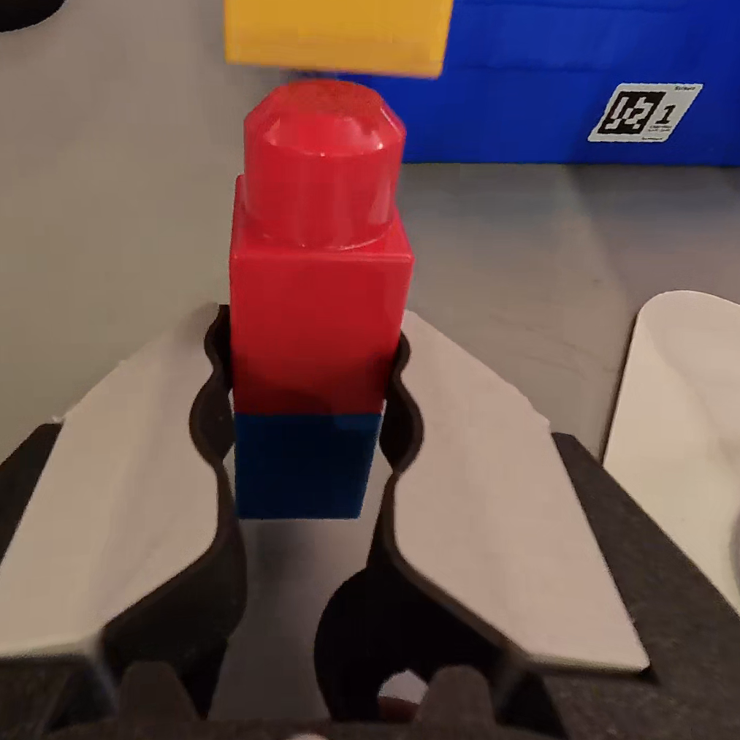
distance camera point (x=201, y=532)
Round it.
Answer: about 0.07 m
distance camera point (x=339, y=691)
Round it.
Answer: about 0.15 m
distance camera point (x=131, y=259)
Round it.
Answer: about 0.23 m
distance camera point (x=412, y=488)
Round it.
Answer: about 0.08 m
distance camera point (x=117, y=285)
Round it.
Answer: about 0.22 m
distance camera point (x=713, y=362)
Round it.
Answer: about 0.24 m
